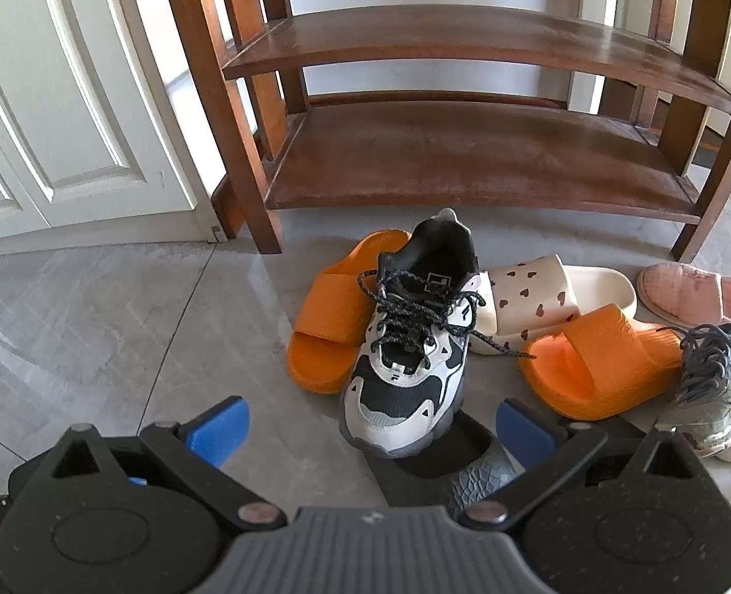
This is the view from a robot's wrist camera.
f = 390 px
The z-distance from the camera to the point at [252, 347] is 0.46 m.
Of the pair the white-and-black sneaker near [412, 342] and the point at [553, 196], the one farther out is the point at [553, 196].
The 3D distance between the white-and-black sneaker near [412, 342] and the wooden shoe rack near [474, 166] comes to 0.29 m.
